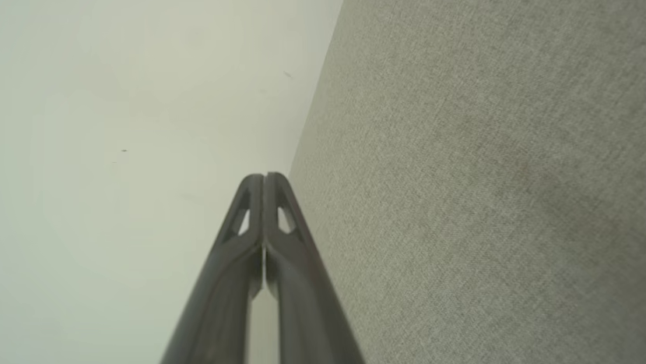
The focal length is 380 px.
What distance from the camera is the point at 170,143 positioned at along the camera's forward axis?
24.52 inches

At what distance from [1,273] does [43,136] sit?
1.023 ft

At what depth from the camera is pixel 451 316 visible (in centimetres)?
20.3

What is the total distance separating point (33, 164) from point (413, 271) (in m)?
0.665

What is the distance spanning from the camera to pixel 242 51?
569 millimetres

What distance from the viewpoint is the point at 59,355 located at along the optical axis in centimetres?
82.8

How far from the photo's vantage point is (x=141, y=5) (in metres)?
0.508

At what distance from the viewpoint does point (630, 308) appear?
0.134m

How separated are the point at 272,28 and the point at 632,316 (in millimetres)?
539

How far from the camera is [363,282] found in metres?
0.281

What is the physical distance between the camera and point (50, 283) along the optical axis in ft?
2.378

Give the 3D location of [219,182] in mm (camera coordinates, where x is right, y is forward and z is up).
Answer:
(-194, 681, -2)

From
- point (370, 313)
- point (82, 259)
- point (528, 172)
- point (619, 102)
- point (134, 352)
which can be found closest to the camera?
point (619, 102)

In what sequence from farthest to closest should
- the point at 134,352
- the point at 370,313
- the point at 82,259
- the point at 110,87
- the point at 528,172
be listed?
the point at 134,352 > the point at 82,259 > the point at 110,87 > the point at 370,313 > the point at 528,172

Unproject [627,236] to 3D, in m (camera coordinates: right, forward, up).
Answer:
(0.101, 0.137, -0.018)

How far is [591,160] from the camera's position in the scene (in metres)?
0.150

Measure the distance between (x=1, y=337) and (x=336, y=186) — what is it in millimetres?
829

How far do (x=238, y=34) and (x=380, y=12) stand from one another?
298 millimetres

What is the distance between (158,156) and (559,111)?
1.989ft

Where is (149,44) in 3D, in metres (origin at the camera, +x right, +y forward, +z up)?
(-0.262, 0.538, 0.206)

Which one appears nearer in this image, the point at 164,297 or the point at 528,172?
the point at 528,172

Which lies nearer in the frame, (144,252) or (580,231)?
(580,231)
